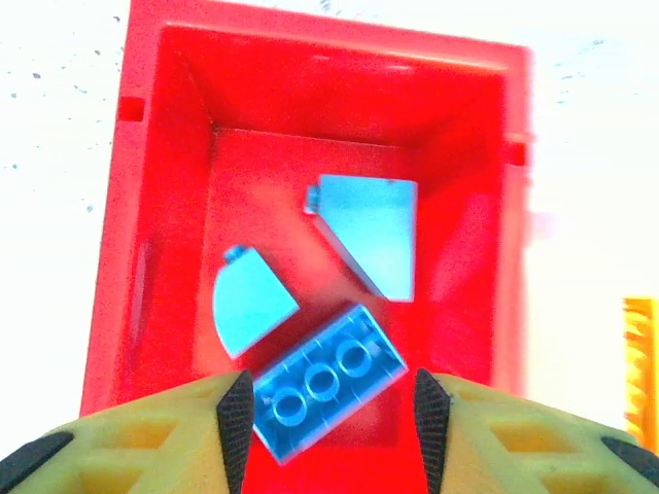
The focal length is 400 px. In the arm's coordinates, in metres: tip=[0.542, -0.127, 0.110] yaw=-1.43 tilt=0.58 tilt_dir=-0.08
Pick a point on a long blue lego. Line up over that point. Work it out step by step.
Long blue lego: at (327, 378)
Spot straight below the gripper: (311, 347)
Error right in the picture ~ 0.007 m
Error up in the picture ~ -0.012 m
Picture right, in the arm's axes = (cos(yaw), sin(yaw)) = (cos(-1.43), sin(-1.43)) = (0.140, -0.990)
Picture up, in the arm's axes = (-sin(yaw), cos(yaw)) = (0.990, 0.140)
Move = error right * picture right + error up * picture up = 0.007 * (0.140, -0.990) + (-0.012) * (0.990, 0.140) = (-0.011, -0.009) m
Target = tip + move = (0.542, -0.127) + (-0.011, -0.009) = (0.531, -0.136) m
Distance to move = sqrt((-0.011)**2 + (-0.009)**2) = 0.014 m
Lined up before the move (within 0.02 m)? 0.014 < 0.02, so yes
